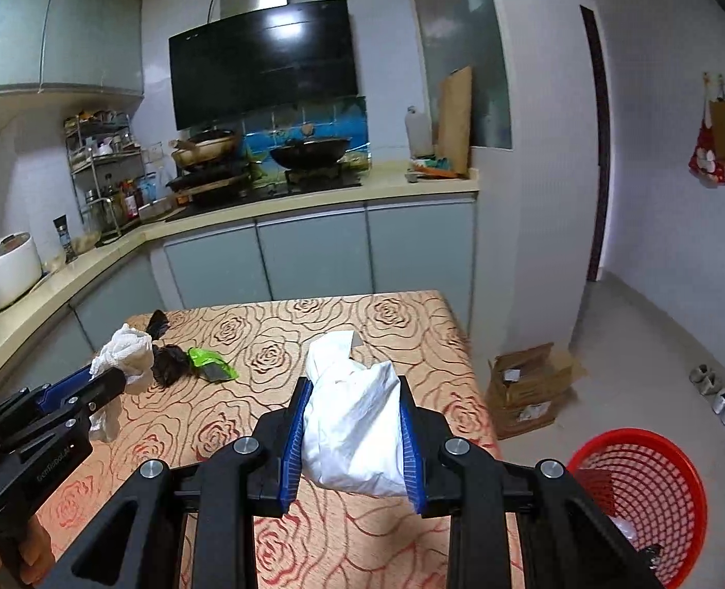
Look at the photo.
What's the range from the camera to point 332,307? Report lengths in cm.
The depth at point 332,307 is 51.6 centimetres.
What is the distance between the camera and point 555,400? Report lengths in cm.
Point 555,400 has a depth from the camera of 90.6 centimetres.
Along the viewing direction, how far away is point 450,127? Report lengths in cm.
In this image, the depth of point 450,127 is roughly 100.9 centimetres.
